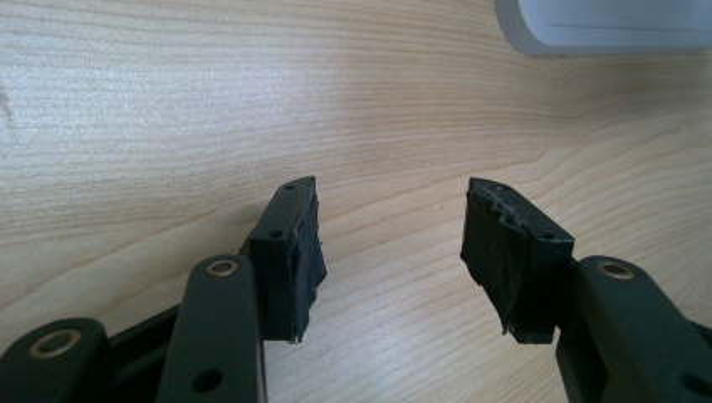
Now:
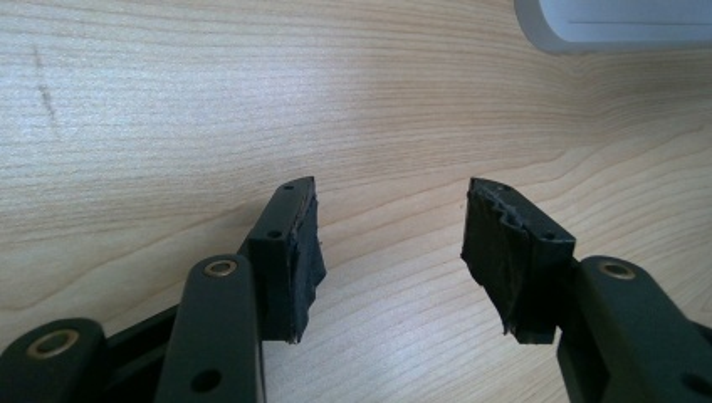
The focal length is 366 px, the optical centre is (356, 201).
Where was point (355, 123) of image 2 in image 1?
[331, 124]
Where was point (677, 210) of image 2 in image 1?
[656, 210]
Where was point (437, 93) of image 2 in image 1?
[416, 94]
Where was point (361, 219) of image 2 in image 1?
[339, 221]
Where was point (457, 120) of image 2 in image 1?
[436, 121]
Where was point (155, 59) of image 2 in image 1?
[121, 59]
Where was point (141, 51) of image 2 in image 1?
[106, 50]
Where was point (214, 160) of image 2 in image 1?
[184, 162]
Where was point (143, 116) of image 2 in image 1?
[109, 118]
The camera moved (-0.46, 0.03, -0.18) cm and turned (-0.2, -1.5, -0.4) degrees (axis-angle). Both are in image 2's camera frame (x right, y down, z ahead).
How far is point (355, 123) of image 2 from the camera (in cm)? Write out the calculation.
Same point in image 1: (331, 124)
Lens distortion: small
Corrected for the turn = (331, 124) rotated by (0.2, 1.5, 0.4) degrees = (341, 123)
Disparity in x = 341 - 355 = -14 px
Pixels from centre = 341 - 356 = -15 px
Depth = (focal length * move right - pixels from centre * move ahead) / disparity = (366 * (-0.46) - (-15) * (-0.18)) / (-14) = (-168.36 - 2.7) / (-14) = -171.06 / (-14) = 12.2 cm
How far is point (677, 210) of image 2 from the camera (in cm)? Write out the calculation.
Same point in image 1: (656, 210)
Lens distortion: small
Corrected for the turn = (656, 210) rotated by (0.2, 1.5, 0.4) degrees = (672, 211)
Disparity in x = 672 - 677 = -5 px, too small to triangulate
Depth ~ 24.1 cm
